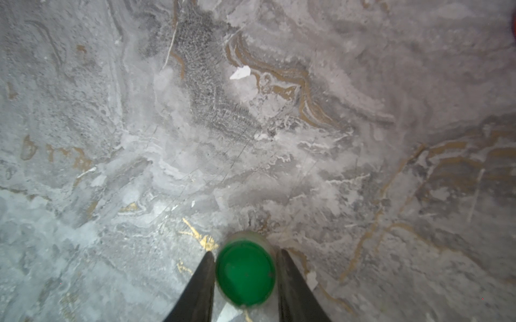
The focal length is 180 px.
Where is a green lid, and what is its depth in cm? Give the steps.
Position in the image: (244, 269)
Edge pixels: (217, 280), (274, 265)
Size in pixels = √((274 - 217)² + (280 - 265)²) = 59 px
Actual size ≈ 2.8 cm
Distance from the camera = focal length · actual size / size in pixels = 180 · 2.8 / 59 = 8.5 cm
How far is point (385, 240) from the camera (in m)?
0.095
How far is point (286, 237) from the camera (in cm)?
10.2
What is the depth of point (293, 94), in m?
0.106
